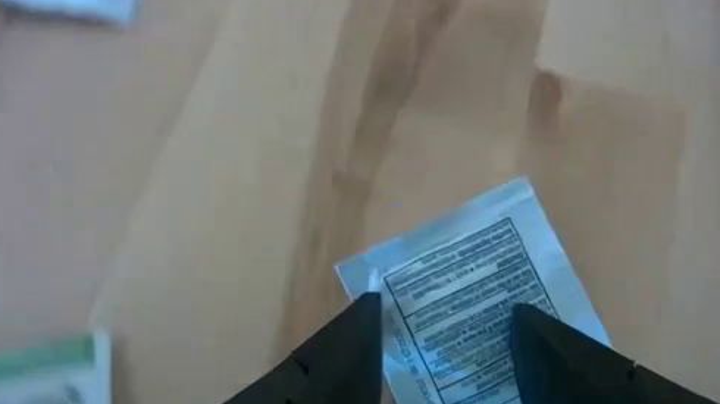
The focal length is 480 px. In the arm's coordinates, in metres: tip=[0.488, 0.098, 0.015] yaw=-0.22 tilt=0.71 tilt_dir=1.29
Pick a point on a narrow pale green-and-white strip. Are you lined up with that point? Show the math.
Narrow pale green-and-white strip: at (22, 384)
Going straight down, the gripper lands at: (450, 323)
Error right in the image ≈ -0.087 m
Error up in the image ≈ -0.014 m
Image right, in the arm's axes = (cos(yaw), sin(yaw)) = (cos(-0.22), sin(-0.22)) = (0.976, -0.218)
Image up, in the arm's axes = (-sin(yaw), cos(yaw)) = (0.218, 0.976)
Move = error right × image right + error up × image up = -0.087 × (0.976, -0.218) + (-0.014) × (0.218, 0.976) = (-0.088, 0.005) m
New position = tip + move = (0.488, 0.098) + (-0.088, 0.005) = (0.400, 0.103) m
Length of the move = √((-0.088)² + 0.005²) = 0.088 m
Lined up (within 0.02 m)? 0.088 ≥ 0.02, so no
